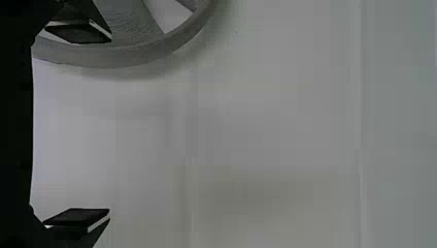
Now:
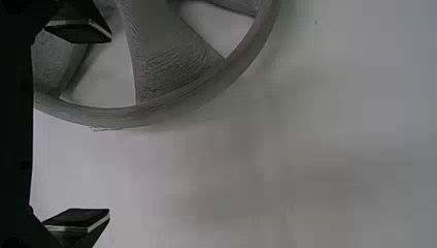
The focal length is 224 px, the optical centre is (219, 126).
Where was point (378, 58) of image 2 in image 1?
[269, 69]
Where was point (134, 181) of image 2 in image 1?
[62, 113]
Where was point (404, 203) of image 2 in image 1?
[263, 166]
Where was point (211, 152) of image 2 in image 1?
[138, 104]
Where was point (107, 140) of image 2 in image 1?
[42, 72]
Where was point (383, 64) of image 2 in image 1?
[271, 74]
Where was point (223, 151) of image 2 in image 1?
[147, 105]
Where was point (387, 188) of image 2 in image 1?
[255, 154]
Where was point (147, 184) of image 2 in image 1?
[74, 118]
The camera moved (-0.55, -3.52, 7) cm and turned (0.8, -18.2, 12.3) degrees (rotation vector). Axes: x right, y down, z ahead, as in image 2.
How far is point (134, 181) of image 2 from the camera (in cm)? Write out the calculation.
Match in image 1: (62, 113)
Lens distortion: small
With the camera's turn undone = (62, 113) rotated by (-0.8, 18.2, -12.3) degrees = (152, 140)
Parallax in y = 140 - 181 = -41 px
Pixels from centre = 140 - 126 = 14 px
Depth = (focal length * move down - pixels from centre * move ahead) / parallax = (224 * (-3.52) - 14 * 7) / (-41) = (-788.48 - 98) / (-41) = -886.48 / (-41) = 21.6 cm
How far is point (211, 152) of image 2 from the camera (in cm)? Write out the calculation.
Match in image 1: (138, 104)
Lens distortion: small
With the camera's turn undone = (138, 104) rotated by (-0.8, 18.2, -12.3) degrees = (210, 118)
Parallax in y = 118 - 152 = -34 px
Pixels from centre = 118 - 126 = -8 px
Depth = (focal length * move down - pixels from centre * move ahead) / parallax = (224 * (-3.52) - (-8) * 7) / (-34) = (-788.48 - (-56)) / (-34) = -732.48 / (-34) = 21.5 cm
